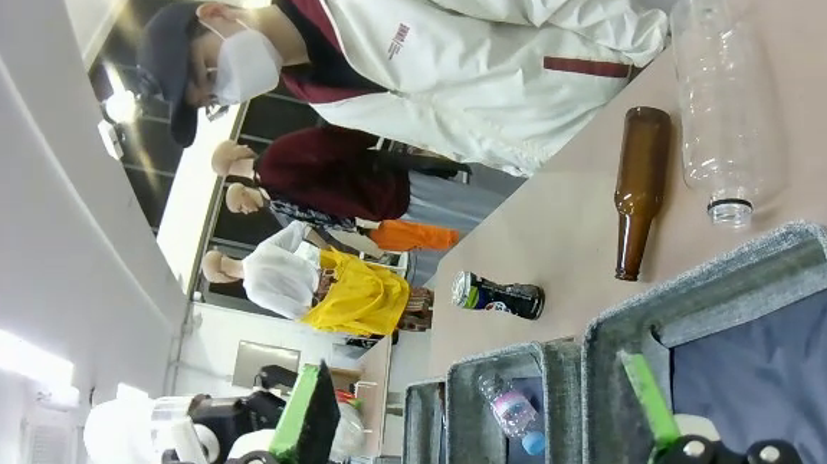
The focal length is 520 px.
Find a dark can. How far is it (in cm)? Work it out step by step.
Location: (473, 290)
Edge pixels: (454, 288), (544, 303)
Span in the image = √((544 − 454)² + (303 − 288)²) = 91 px
Actual span ≈ 13.9 cm
Depth = focal length × actual span / span in the image = 520 × 13.9 / 91 = 79.4 cm
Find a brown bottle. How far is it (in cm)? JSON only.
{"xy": [642, 161], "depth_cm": 55.0}
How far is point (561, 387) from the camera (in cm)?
55.9
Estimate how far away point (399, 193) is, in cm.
222.7
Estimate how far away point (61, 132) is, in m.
2.135
